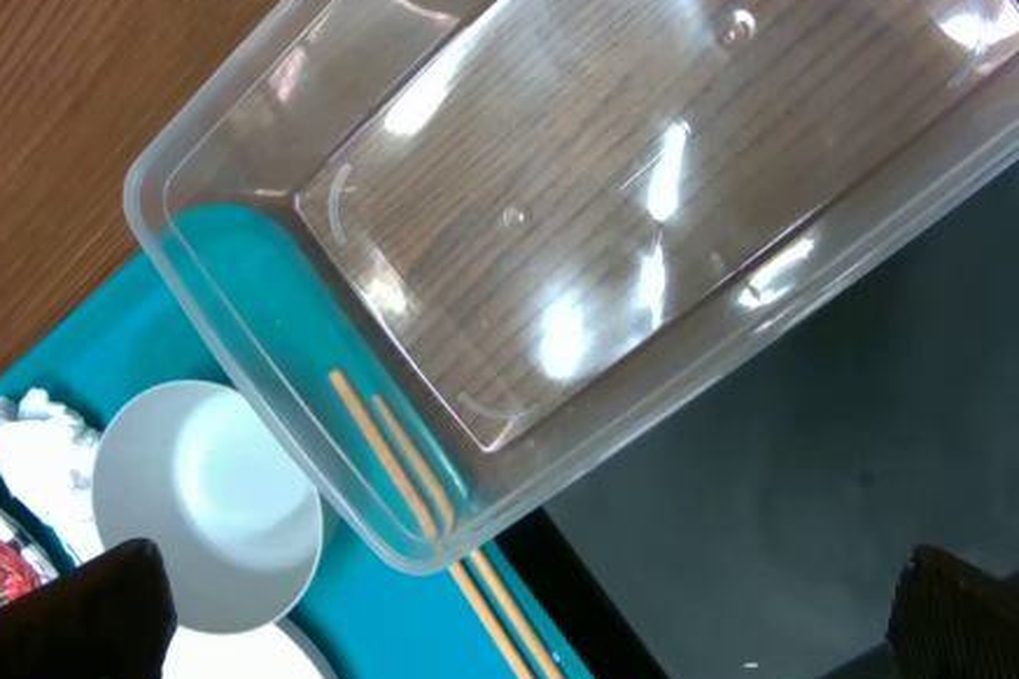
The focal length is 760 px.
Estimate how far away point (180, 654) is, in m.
0.40
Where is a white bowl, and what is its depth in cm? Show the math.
Pixel: (204, 488)
Edges: (124, 409), (285, 611)
Apparent span = sqrt((285 - 124)^2 + (611 - 409)^2) = 258 px
Physical span: about 12.1 cm
Distance from the camera = focal length * physical span / apparent span = 760 * 12.1 / 258 = 35.6 cm
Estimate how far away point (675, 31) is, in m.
0.32
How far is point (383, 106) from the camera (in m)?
0.35
